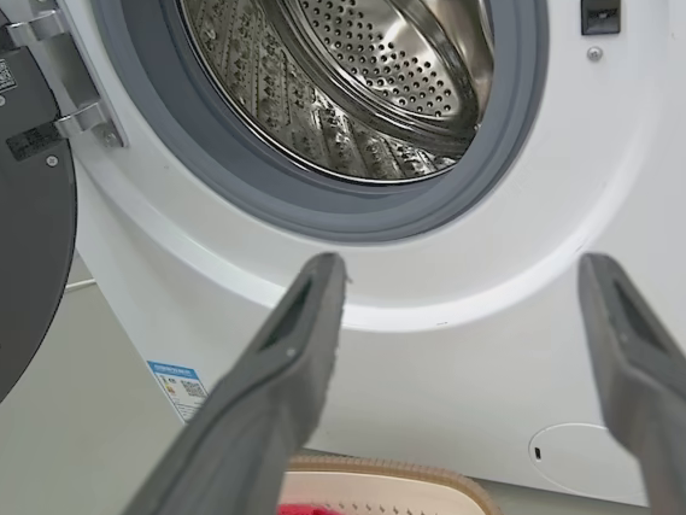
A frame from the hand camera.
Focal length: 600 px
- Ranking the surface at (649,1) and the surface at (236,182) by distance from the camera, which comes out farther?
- The surface at (236,182).
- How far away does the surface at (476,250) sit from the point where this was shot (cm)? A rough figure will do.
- 46 cm.
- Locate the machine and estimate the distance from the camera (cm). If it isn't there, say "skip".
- (649,170), 34 cm
